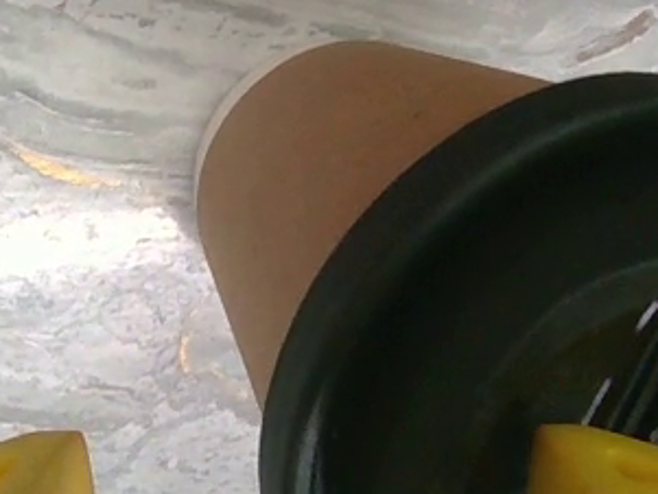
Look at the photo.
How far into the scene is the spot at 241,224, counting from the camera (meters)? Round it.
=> 0.14 meters
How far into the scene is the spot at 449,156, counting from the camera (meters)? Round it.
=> 0.10 meters
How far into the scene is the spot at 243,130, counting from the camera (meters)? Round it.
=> 0.16 meters
